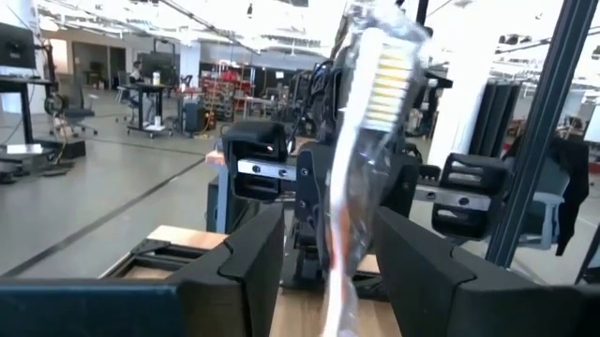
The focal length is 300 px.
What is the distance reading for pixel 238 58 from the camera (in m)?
5.311

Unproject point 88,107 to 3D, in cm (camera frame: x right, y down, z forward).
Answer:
(-380.0, -113.8, 535.5)

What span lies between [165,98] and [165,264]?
227.23 inches

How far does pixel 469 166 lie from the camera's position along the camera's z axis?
194mm

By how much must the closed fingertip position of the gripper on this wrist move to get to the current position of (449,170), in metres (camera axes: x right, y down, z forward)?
(0.087, -0.019, 0.090)

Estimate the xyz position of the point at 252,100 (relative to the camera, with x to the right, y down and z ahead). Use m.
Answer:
(-0.842, -1.207, 5.204)

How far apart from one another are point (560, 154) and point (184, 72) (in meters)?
5.354

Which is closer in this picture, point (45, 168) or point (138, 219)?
point (138, 219)

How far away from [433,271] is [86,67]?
6726mm

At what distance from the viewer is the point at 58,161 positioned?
11.942ft

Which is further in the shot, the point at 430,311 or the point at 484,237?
the point at 484,237

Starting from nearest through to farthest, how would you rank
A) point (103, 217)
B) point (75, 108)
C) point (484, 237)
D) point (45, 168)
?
point (484, 237) < point (103, 217) < point (45, 168) < point (75, 108)

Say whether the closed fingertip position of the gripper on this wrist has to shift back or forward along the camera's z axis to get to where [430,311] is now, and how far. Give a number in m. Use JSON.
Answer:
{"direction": "back", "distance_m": 0.042}

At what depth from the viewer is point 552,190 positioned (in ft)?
6.323

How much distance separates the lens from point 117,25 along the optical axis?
519.0cm

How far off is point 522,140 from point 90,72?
21.375ft

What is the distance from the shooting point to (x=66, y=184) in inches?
123.71

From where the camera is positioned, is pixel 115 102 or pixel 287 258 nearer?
pixel 287 258

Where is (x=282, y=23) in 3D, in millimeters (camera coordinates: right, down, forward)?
(-320, -2459, 5046)

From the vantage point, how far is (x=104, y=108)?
5555 mm

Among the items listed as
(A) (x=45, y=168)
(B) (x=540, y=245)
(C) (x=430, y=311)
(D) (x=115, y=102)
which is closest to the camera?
(C) (x=430, y=311)

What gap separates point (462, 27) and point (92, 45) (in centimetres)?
616.1

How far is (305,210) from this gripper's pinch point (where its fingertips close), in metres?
0.104

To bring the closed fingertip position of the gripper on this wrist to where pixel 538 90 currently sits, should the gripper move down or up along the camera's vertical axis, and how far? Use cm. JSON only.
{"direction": "up", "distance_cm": 15.6}

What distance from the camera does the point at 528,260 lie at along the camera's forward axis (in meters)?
2.448

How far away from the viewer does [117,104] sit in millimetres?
5677

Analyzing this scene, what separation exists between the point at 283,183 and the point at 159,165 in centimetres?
439.0
